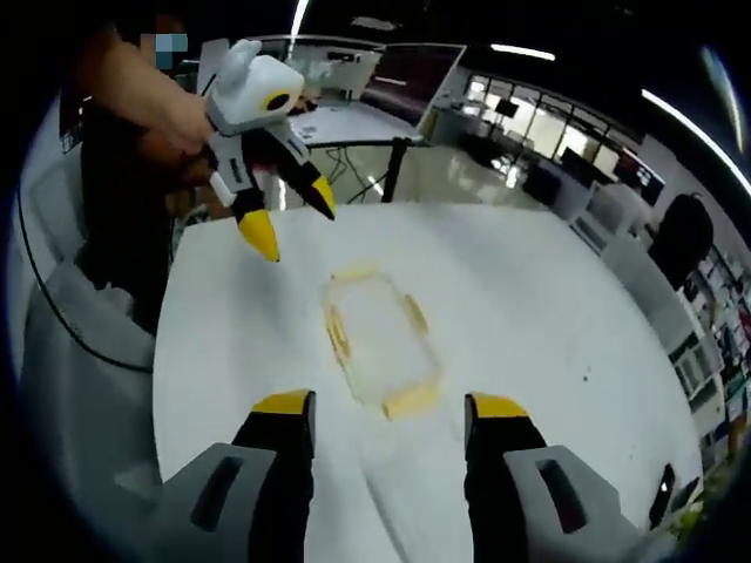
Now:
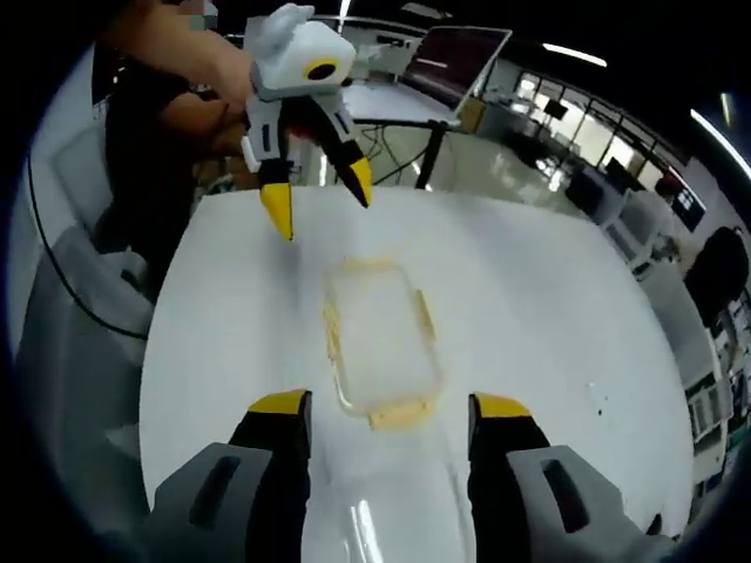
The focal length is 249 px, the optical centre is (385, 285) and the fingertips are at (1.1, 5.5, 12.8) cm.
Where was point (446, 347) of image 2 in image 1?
[439, 339]
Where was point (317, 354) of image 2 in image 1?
[325, 360]
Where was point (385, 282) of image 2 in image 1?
[373, 290]
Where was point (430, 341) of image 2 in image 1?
[424, 337]
